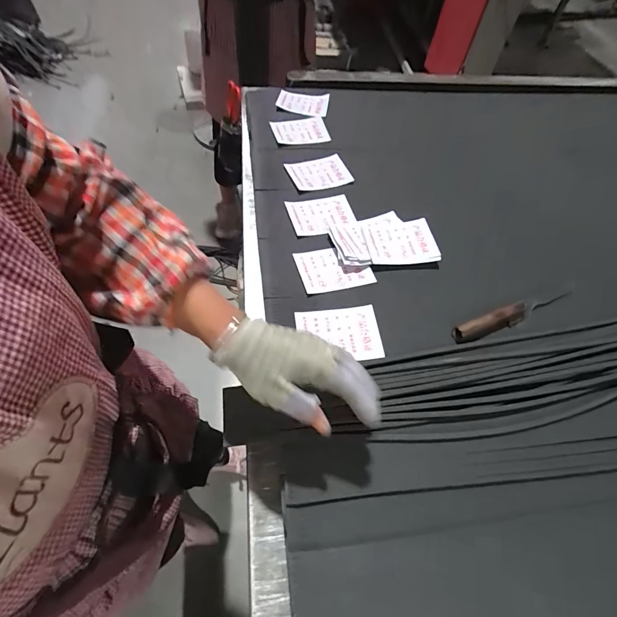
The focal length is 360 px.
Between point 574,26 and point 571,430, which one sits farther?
point 574,26

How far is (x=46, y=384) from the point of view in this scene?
0.711 feet

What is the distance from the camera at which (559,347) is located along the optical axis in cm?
46.3

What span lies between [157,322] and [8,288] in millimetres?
154

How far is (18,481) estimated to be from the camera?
0.210 m

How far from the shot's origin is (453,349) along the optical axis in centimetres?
45.0

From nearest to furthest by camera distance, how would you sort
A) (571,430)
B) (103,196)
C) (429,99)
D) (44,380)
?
(44,380)
(103,196)
(571,430)
(429,99)

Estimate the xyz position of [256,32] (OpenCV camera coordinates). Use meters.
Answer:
(-0.138, -0.739, 0.958)

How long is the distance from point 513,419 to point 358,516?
8.25 inches

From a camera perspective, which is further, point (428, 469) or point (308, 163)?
point (308, 163)

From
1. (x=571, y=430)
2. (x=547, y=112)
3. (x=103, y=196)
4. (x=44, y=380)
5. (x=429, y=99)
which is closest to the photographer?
(x=44, y=380)

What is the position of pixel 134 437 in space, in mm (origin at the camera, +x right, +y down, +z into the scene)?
(-184, 136, 375)

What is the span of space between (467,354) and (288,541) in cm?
29.3

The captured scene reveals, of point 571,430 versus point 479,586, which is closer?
point 479,586

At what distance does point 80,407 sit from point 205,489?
1.005 metres

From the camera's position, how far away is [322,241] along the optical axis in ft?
1.741

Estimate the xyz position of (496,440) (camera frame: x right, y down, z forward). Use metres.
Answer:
(0.209, 0.146, 0.396)

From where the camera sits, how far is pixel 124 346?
407 mm

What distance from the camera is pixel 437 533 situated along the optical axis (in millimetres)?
345

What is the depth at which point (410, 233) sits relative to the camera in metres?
0.541

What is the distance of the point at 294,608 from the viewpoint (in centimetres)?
30.7

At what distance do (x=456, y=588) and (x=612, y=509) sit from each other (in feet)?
0.633

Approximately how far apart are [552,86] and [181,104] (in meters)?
1.796
